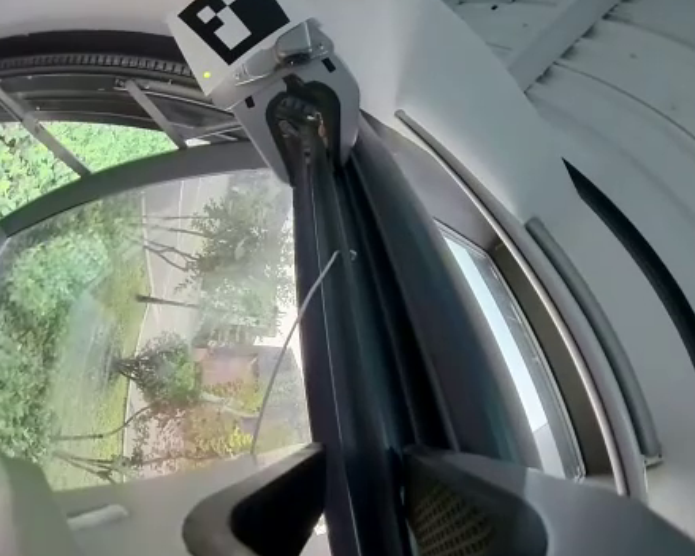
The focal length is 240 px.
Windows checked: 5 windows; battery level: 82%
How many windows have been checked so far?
5 windows have been checked.
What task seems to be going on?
Gripping a long dark rail-like part
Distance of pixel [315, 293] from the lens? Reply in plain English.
The range from the camera to pixel [315, 293] is 13.4 centimeters.
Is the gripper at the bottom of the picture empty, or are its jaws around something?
Its jaws are around a long dark piece.
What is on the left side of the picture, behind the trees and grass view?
A window
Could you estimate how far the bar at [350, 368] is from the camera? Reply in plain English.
From where the picture was taken, the bar at [350, 368] is about 10.8 centimeters away.
